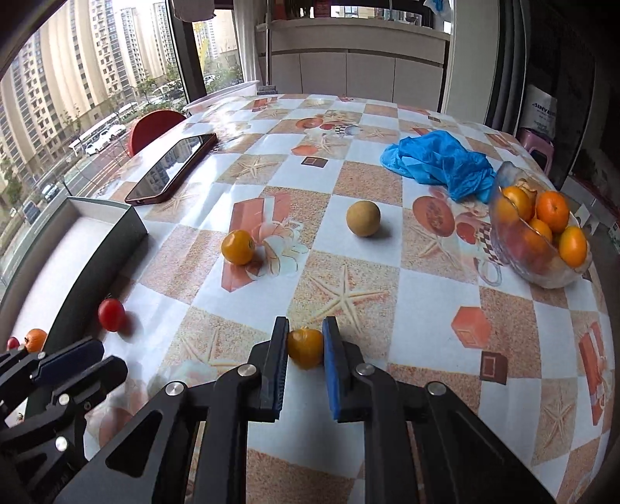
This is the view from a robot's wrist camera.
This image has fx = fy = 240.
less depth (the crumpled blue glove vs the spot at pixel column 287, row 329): spot at pixel column 287, row 329
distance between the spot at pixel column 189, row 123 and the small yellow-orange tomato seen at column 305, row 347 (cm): 49.4
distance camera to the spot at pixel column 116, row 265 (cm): 16.5
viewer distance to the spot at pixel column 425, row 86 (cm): 95.6
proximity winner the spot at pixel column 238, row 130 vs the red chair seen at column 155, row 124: spot at pixel column 238, row 130
